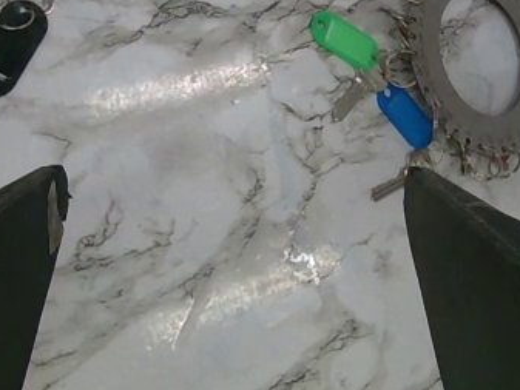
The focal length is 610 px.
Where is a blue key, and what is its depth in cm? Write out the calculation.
Position in the image: (397, 102)
Edges: (385, 89), (429, 143)
Size in pixels = √((429 − 385)² + (143 − 89)²) = 70 px
Real size ≈ 4.3 cm
Distance from the camera = focal length × real size / size in pixels = 610 × 4.3 / 70 = 37.5 cm
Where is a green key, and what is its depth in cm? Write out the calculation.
Position in the image: (335, 33)
Edges: (312, 19), (377, 61)
Size in pixels = √((377 − 312)² + (61 − 19)²) = 77 px
Real size ≈ 4.8 cm
Distance from the camera = focal length × real size / size in pixels = 610 × 4.8 / 77 = 38.0 cm
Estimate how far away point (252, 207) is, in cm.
32.4
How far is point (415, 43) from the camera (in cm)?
37.2
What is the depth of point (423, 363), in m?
0.361
